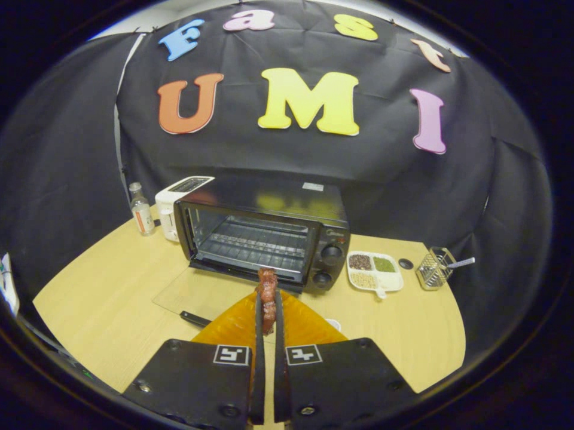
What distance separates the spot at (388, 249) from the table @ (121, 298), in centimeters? 77.8 cm
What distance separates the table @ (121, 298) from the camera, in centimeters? Estimated at 27.5 cm.
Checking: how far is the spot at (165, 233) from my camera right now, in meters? 0.495 m or so.
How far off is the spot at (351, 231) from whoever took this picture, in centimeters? Roughly 74.9 cm.
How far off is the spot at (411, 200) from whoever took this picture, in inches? Somewhere near 25.8 in.
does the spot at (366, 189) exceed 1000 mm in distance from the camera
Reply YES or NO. NO.
